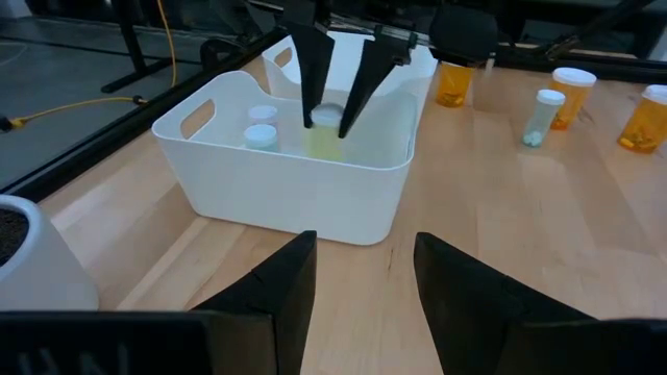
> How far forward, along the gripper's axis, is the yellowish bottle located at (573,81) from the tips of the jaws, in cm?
It's 31.6 centimeters.
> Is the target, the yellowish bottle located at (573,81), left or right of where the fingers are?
I'd say right.
